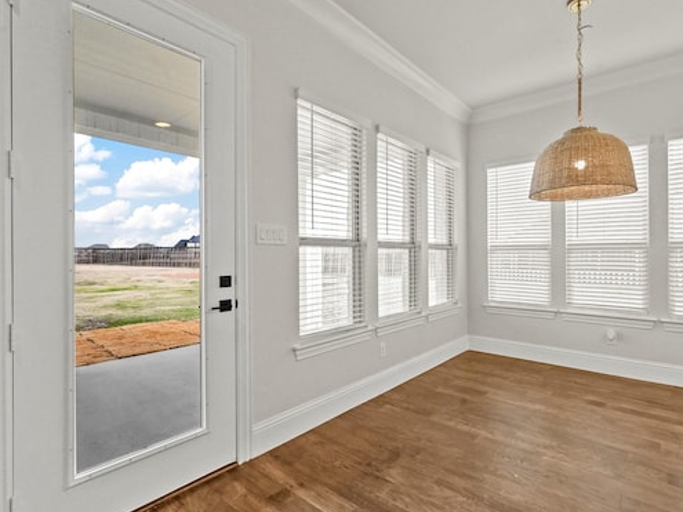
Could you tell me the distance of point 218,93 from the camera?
2150mm

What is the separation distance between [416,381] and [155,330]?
241cm

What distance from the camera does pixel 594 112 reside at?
3559 mm

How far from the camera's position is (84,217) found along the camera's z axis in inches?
69.4

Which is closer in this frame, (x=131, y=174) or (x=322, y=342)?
(x=131, y=174)

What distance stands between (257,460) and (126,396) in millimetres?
858

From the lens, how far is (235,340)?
2210 millimetres

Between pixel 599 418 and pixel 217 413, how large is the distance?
2653 millimetres

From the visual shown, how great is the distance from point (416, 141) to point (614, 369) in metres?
3.06

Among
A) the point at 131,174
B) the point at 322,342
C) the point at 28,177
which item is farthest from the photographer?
the point at 322,342

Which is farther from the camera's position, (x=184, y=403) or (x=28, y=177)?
(x=184, y=403)

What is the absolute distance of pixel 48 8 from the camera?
5.40ft

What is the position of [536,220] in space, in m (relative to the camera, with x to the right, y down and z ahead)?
(2.23, -0.41, 3.99)

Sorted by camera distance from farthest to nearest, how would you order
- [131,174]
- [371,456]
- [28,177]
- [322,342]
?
[322,342]
[371,456]
[131,174]
[28,177]

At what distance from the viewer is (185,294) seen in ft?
6.63

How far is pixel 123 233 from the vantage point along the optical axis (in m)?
1.87

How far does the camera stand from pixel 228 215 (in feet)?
7.15

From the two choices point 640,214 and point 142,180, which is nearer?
point 142,180

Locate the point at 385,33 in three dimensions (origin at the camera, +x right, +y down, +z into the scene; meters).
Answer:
(0.38, -1.81, 3.00)

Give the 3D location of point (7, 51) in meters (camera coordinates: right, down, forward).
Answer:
(-1.25, -0.78, 1.56)

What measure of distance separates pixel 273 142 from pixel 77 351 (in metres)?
1.50

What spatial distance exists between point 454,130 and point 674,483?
375 cm

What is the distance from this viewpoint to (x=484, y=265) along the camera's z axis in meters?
4.40
